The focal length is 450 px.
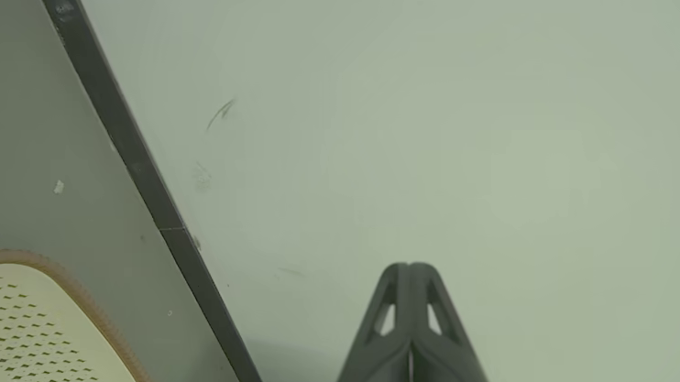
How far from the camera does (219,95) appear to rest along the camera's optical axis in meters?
0.59

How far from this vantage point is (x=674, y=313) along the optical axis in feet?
1.81

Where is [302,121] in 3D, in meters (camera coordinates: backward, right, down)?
(-0.581, -0.043, -0.086)

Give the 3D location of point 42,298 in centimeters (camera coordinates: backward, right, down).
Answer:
(-40.7, -24.6, 9.0)

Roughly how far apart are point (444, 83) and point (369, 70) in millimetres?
87

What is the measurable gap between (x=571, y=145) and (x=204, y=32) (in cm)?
45.1

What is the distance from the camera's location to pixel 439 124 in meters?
0.54

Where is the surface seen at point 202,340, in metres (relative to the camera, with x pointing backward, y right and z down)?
(-0.790, -0.228, 0.253)

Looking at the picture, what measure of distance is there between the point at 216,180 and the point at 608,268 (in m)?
0.55

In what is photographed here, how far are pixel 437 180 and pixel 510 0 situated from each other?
0.23 metres

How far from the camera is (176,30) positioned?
0.57 metres

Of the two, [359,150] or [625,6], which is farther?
[359,150]

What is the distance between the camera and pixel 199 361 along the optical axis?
0.77 m

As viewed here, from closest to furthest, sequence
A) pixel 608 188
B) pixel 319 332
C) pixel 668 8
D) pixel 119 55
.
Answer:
pixel 668 8
pixel 608 188
pixel 119 55
pixel 319 332

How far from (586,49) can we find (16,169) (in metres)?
0.62

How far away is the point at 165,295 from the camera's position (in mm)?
722

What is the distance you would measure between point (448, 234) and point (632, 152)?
0.25 m

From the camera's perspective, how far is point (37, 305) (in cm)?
41.3

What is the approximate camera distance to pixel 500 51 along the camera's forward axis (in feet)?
1.57

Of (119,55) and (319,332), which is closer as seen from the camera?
(119,55)

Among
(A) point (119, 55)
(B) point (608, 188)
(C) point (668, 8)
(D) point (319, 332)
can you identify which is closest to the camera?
(C) point (668, 8)

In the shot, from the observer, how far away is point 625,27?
42.7 centimetres

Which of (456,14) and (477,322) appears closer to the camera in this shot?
(456,14)
